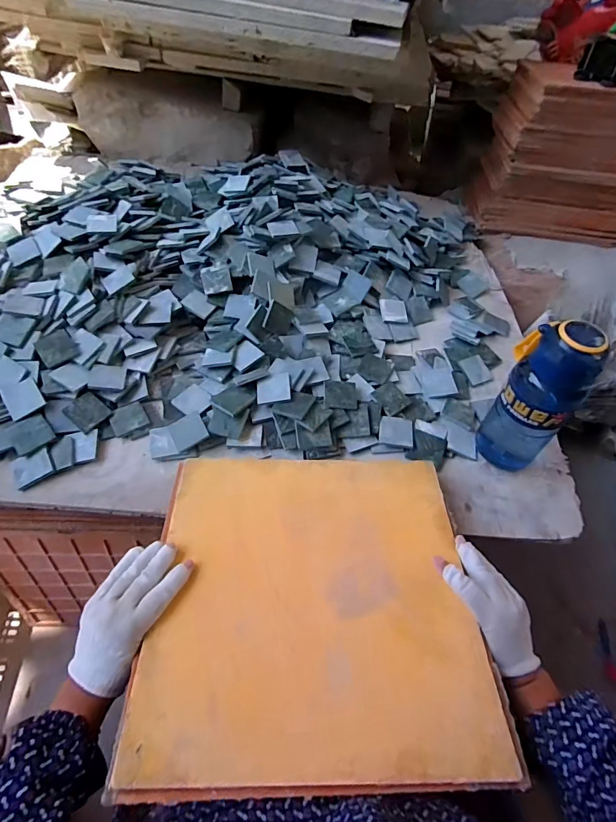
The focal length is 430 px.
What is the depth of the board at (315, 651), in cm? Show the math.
Edges: (106, 780), (529, 780)
Actual span ~ 44.6 cm
Span in pixels = 529 - 106 = 423 px
Distance from the camera = focal length * actual span / span in pixels = 430 * 44.6 / 423 = 45.3 cm
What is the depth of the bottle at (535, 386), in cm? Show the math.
Edges: (584, 321), (492, 465)
Actual span ~ 22.9 cm
Span in pixels = sqrt((584 - 492)**2 + (465 - 321)**2) = 171 px
Distance from the camera = focal length * actual span / span in pixels = 430 * 22.9 / 171 = 57.6 cm
